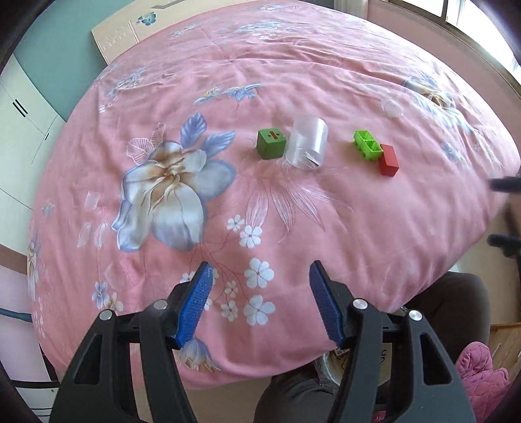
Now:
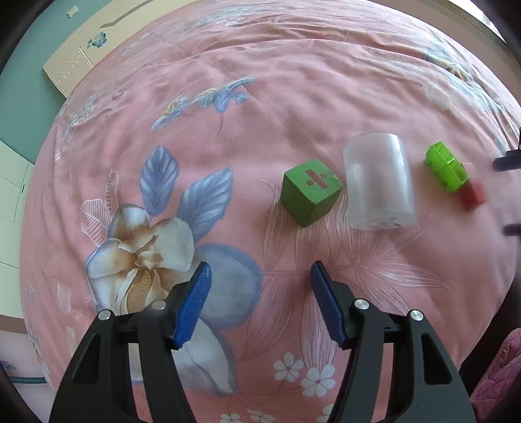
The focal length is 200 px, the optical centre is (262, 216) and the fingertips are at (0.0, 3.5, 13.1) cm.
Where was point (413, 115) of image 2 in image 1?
[360, 118]
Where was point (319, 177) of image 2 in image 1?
[275, 134]
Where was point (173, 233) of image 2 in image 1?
[195, 156]
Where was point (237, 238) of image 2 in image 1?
[228, 158]
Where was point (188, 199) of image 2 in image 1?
[208, 141]
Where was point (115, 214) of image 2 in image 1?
[158, 146]
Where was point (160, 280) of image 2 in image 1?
[179, 178]
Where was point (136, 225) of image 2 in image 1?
[172, 152]
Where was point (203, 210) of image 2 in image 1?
[215, 145]
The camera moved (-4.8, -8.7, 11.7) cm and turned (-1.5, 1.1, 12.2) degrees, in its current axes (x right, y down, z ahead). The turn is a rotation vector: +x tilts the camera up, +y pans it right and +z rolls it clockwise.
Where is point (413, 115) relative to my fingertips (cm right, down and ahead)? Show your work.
In image 1: (360, 118)
Lens distortion: too large to triangulate
Depth ≈ 15.0 cm
Right of the camera ≈ 16.4 cm
Down from the camera ≈ -10.9 cm
Offset = (right, down, depth) - fingertips = (16.4, -10.9, 15.0) - (0.0, 3.5, 13.1) = (16.4, -14.4, 1.9) cm
Is that point where the fingertips would close? no
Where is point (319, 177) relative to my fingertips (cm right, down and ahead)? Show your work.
In image 1: (275, 134)
Lens distortion: small
Without the rotation = (275, 134) rotated by (1.5, -1.1, -12.2) degrees = (253, 127)
Disparity in x = 253 - 319 = -66 px
Pixels from centre = 253 - 262 = -9 px
Depth = (focal length * move right - pixels from centre * move ahead) / disparity = (200 * (-4.8) - (-9) * 11.7) / (-66) = (-960 - (-105.3)) / (-66) = -854.7 / (-66) = 13.0 cm
Right of the camera ≈ 3.9 cm
Down from the camera ≈ -2.7 cm
Offset = (right, down, depth) - fingertips = (3.9, -2.7, 13.0) - (0.0, 3.5, 13.1) = (3.9, -6.2, -0.1) cm
Is that point where the fingertips would close? no
